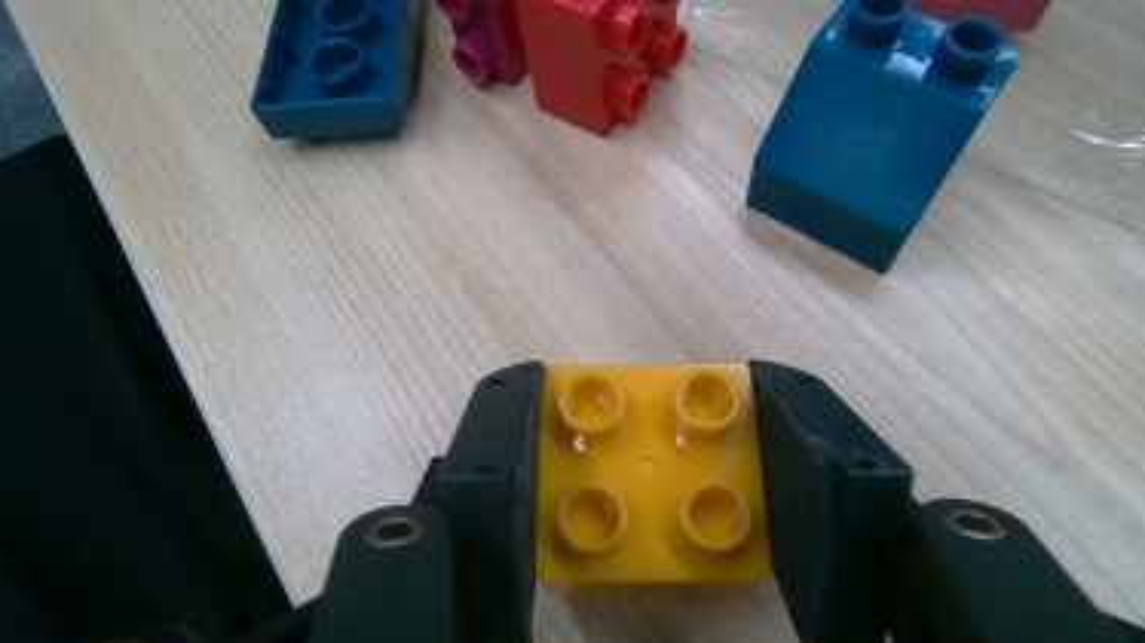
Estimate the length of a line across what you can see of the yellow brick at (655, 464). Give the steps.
Physical span: about 2.8 cm
Edge pixels: (655, 365), (655, 583)
Apparent span = 583 - 365 = 218 px
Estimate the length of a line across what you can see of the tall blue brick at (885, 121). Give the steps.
Physical span: about 3.0 cm
Edge pixels: (797, 74), (953, 158)
Apparent span = sqrt((953 - 797)^2 + (158 - 74)^2) = 177 px
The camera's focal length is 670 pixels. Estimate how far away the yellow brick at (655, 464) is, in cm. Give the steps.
Distance = focal length * physical span / apparent span = 670 * 2.8 / 218 = 8.6 cm
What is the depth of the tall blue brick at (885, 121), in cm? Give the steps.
Distance = focal length * physical span / apparent span = 670 * 3.0 / 177 = 11.4 cm
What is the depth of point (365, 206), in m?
0.146
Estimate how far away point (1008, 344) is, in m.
0.120
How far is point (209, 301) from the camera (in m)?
0.140
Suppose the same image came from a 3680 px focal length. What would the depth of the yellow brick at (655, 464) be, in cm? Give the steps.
Distance = focal length * physical span / apparent span = 3680 * 2.8 / 218 = 47.3 cm
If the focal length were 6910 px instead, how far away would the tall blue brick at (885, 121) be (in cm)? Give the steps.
Distance = focal length * physical span / apparent span = 6910 * 3.0 / 177 = 117.1 cm
